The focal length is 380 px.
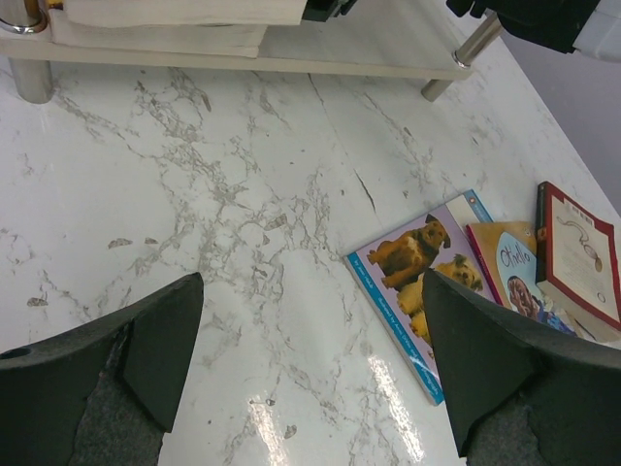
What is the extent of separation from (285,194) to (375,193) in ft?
0.352

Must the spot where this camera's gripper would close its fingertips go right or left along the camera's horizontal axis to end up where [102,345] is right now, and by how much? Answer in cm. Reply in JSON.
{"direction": "left", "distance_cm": 4.4}

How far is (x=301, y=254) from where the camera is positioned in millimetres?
339

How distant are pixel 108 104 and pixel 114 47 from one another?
2.73 inches

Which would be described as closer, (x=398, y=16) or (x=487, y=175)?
(x=398, y=16)

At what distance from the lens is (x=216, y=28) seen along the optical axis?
0.911 ft

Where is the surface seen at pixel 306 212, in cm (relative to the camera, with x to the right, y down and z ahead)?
(-1.0, -2.1, 36.1)

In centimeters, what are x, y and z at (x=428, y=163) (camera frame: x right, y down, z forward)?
(14.0, -8.8, 47.5)

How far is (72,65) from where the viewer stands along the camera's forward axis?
31.8 centimetres

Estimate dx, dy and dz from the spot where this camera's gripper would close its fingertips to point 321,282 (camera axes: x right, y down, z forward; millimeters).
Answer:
(6, 24, 187)

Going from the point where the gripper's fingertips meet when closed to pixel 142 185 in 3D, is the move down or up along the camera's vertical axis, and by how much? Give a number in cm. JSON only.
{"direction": "up", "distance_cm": 5.7}

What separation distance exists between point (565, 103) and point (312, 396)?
0.766m

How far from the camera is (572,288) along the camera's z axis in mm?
456

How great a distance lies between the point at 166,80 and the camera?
0.354 meters

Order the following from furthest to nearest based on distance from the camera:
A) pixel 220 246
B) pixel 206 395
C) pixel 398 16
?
pixel 398 16 → pixel 220 246 → pixel 206 395

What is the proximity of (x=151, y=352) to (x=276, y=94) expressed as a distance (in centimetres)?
35.6

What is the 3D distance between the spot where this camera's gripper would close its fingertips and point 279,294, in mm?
170

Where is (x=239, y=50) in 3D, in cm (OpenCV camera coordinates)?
(-6.3, -15.1, 31.1)

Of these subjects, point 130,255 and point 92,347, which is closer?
point 92,347

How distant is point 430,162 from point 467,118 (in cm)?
14.2

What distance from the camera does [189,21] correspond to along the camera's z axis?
0.800 ft

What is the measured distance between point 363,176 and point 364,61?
0.118m

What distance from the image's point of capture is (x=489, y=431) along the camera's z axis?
0.092 meters

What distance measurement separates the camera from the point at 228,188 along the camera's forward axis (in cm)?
33.4

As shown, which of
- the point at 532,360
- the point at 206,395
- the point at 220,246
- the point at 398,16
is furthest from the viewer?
the point at 398,16

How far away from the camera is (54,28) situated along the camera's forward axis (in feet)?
0.782

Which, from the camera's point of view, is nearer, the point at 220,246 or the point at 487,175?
the point at 220,246
